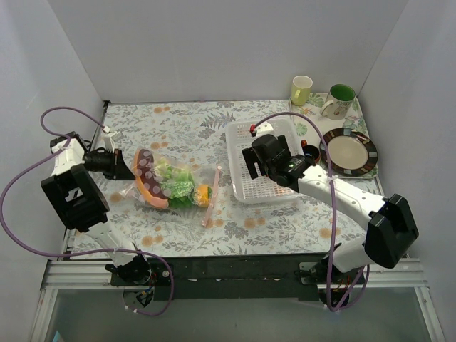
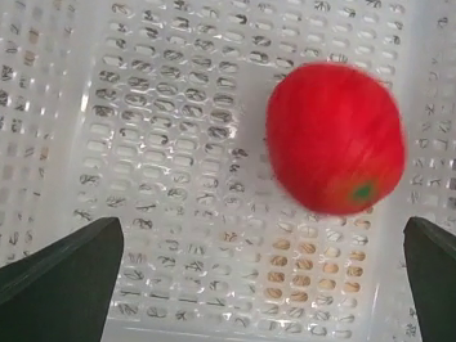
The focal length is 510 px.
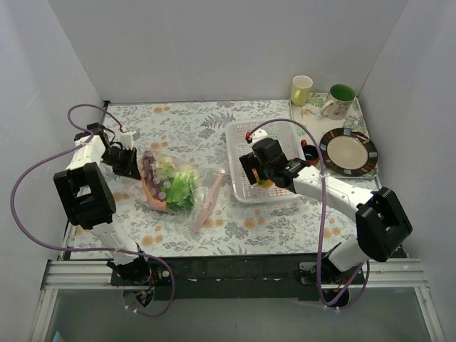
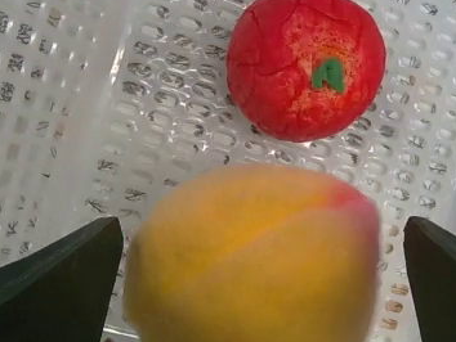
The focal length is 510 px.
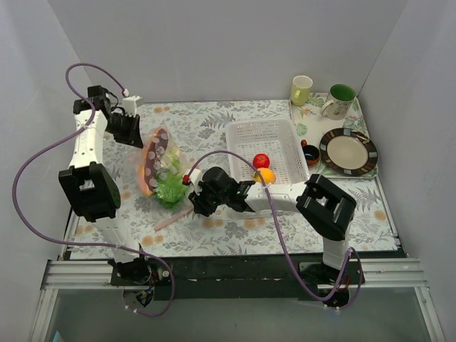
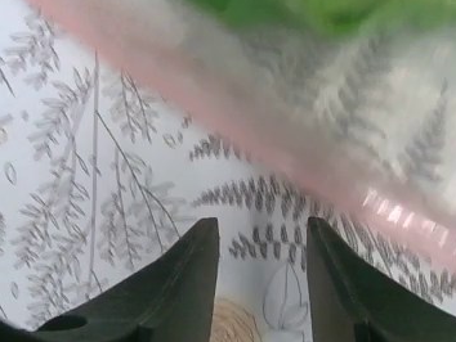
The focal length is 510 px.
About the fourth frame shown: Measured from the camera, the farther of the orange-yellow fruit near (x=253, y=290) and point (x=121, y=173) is point (x=121, y=173).
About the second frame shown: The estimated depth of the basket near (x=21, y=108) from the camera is 24.1 cm.
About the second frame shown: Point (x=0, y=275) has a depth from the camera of 10.1 cm.
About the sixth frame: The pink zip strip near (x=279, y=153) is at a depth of 18.7 cm.
